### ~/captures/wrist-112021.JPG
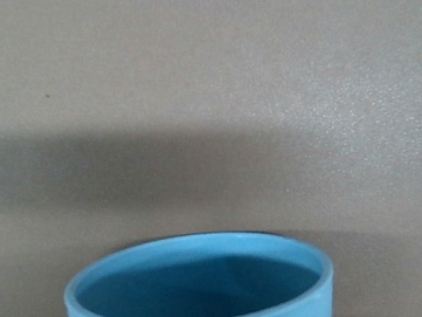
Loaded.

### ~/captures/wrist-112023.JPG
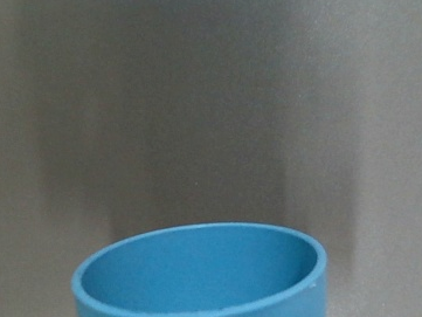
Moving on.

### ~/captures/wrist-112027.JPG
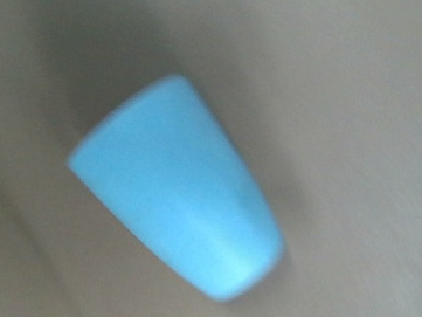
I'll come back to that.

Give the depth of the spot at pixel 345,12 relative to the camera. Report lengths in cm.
25.6
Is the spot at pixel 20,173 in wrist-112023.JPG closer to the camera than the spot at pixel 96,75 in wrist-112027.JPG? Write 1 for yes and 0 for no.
1
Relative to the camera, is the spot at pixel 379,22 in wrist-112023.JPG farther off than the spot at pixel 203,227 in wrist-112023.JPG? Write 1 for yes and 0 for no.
1
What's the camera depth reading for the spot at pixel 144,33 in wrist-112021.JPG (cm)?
17.2
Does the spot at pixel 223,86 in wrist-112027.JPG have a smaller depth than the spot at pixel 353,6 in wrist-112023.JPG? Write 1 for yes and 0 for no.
0
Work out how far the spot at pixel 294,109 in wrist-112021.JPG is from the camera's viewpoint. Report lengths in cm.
16.9
